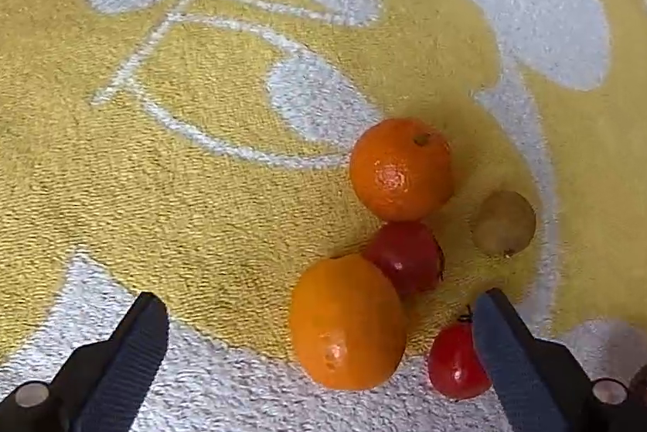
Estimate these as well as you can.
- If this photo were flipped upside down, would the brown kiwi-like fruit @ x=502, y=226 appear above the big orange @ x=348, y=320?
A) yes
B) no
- B
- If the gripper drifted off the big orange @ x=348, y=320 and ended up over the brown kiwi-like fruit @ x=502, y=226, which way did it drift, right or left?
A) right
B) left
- A
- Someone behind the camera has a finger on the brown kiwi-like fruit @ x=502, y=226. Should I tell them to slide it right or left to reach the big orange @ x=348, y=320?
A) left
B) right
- A
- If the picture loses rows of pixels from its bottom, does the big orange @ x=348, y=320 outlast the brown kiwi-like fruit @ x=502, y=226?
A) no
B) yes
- A
